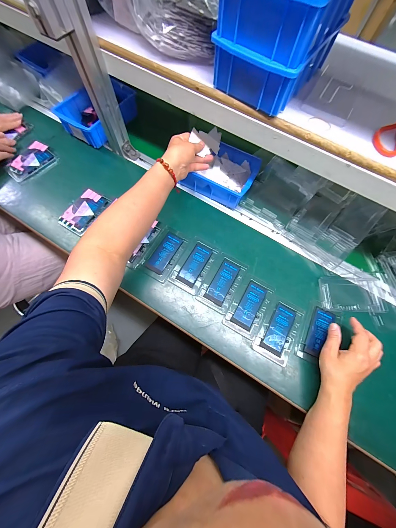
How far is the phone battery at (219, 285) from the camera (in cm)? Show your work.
Edge pixels: (233, 262), (211, 302)
Real size ≈ 10.2 cm
Size in the image = sqrt((233 - 211)^2 + (302 - 262)^2) = 46 px
Focal length ≈ 200 px
Depth = focal length * real size / size in the image = 200 * 10.2 / 46 = 44.3 cm
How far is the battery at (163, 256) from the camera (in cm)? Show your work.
Edge pixels: (175, 235), (151, 271)
Real size ≈ 10.2 cm
Size in the image = sqrt((175 - 151)^2 + (271 - 235)^2) = 43 px
Depth = focal length * real size / size in the image = 200 * 10.2 / 43 = 47.4 cm
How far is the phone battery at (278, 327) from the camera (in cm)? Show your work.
Edge pixels: (288, 307), (269, 351)
Real size ≈ 10.2 cm
Size in the image = sqrt((288 - 269)^2 + (351 - 307)^2) = 48 px
Depth = focal length * real size / size in the image = 200 * 10.2 / 48 = 42.5 cm
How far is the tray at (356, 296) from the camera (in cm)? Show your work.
Edge pixels: (320, 300), (385, 304)
Real size ≈ 14.6 cm
Size in the image = sqrt((385 - 320)^2 + (304 - 300)^2) = 65 px
Depth = focal length * real size / size in the image = 200 * 14.6 / 65 = 44.9 cm
